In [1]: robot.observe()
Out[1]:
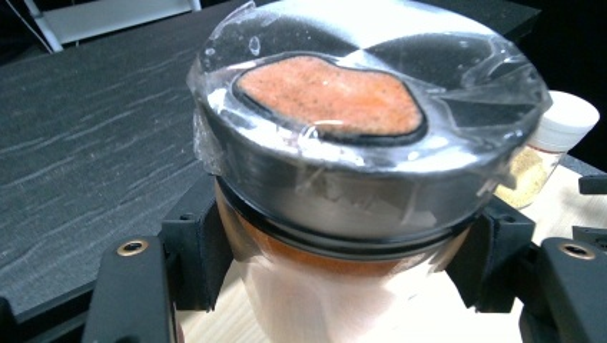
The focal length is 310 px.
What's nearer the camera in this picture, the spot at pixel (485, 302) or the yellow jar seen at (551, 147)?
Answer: the spot at pixel (485, 302)
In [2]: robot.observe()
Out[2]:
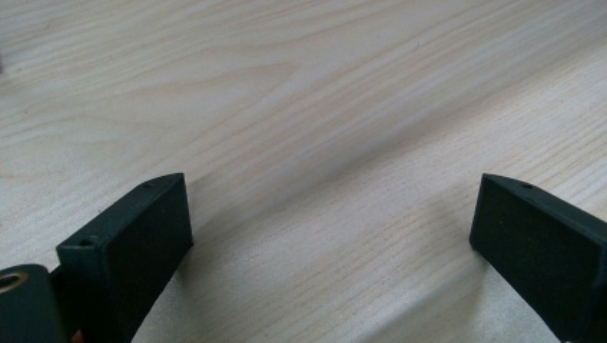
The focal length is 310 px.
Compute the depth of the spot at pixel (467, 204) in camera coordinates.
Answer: 132 millimeters
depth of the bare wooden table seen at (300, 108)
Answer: 149 millimeters
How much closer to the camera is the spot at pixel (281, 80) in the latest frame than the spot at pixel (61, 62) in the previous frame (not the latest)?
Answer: 51 millimeters
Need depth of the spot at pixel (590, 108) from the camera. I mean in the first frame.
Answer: 295 millimeters
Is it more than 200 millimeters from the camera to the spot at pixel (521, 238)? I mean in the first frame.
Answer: no
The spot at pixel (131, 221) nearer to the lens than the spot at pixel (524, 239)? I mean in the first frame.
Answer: no
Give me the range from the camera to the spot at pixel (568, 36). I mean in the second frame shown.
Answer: 169 millimeters
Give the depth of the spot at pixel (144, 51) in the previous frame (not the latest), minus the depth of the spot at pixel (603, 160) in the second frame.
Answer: 76 millimeters
